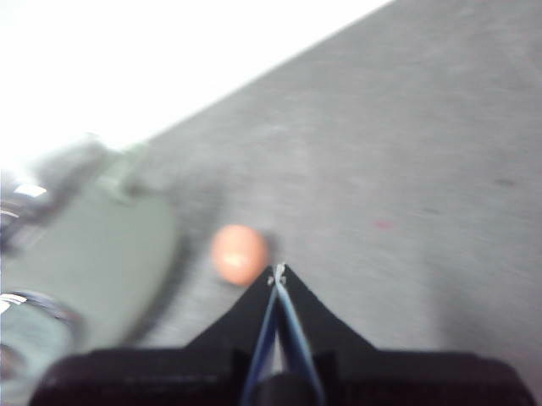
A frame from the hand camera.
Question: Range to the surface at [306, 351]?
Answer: 79 mm.

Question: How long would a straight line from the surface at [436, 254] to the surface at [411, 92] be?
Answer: 227 mm.

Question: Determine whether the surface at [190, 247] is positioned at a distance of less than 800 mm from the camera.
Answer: Yes.

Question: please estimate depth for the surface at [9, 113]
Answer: 819 mm.

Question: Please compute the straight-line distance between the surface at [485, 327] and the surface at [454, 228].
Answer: 75 mm.

